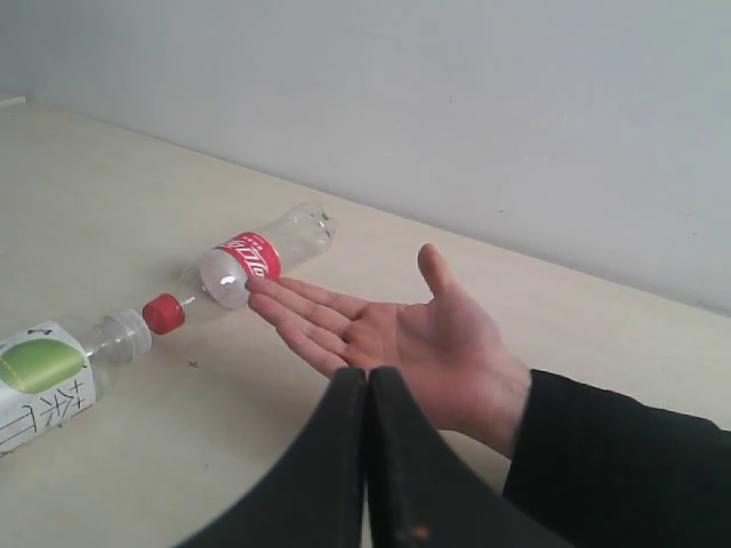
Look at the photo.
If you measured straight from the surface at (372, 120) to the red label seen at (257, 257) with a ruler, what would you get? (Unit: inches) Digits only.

10.8

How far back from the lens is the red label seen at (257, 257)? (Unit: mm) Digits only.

535

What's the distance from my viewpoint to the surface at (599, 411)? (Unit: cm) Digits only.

29.0

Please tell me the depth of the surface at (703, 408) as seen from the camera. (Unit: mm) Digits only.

502

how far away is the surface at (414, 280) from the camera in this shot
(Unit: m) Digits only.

0.629

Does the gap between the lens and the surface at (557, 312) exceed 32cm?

yep

